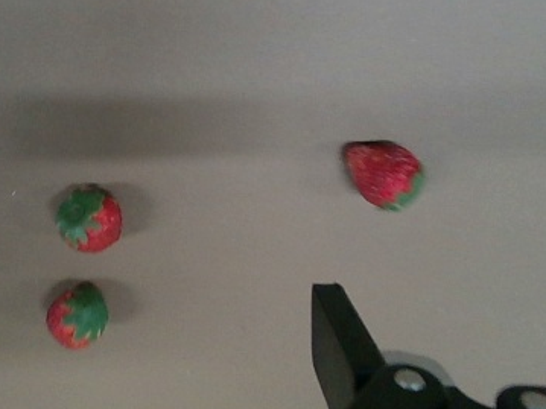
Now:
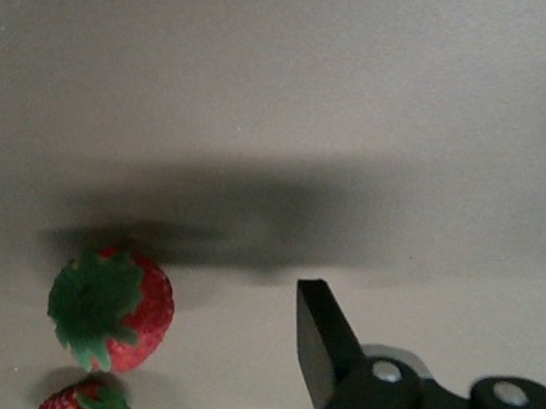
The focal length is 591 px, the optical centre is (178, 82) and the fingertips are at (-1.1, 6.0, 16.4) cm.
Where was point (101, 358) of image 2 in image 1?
[83, 237]
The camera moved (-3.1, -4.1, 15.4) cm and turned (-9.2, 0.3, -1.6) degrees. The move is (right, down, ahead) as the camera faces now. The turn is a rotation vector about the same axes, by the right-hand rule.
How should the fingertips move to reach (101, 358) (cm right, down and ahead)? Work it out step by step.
Same point in image 1: (83, 237)
Lens distortion: small
Without the rotation = (83, 237) rotated by (9.2, -0.3, 1.6) degrees = (80, 136)
Disparity in y = 136 - 358 = -222 px
Pixels from centre = 136 - 82 = 54 px
Depth = (focal length * move down - pixels from centre * move ahead) / disparity = (591 * (-4.1) - 54 * 15.4) / (-222) = (-2423.1 - 831.6) / (-222) = -3254.7 / (-222) = 14.7 cm
Right of the camera = (x - centre x) * depth / focal length = (101 - 178) * 14.7 / 591 = -1.9 cm
Down from the camera = (y - centre y) * depth / focal length = (358 - 82) * 14.7 / 591 = 6.9 cm
From the fingertips = (right, down, depth) - fingertips = (-1.9, 6.9, 14.7) - (-1.1, 6.0, 16.4) = (-0.8, 0.9, -1.7) cm
If I closed now, would that point be between the fingertips? yes
